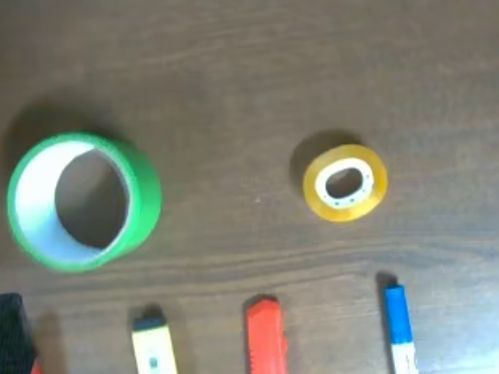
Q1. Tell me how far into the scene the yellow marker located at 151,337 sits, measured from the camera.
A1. about 0.363 meters

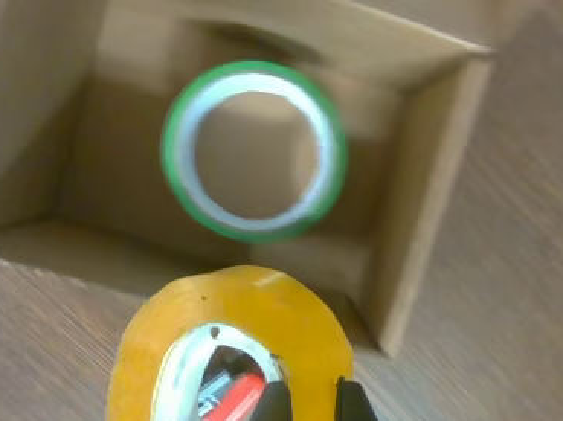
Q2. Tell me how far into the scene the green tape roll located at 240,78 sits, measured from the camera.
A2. about 0.246 meters

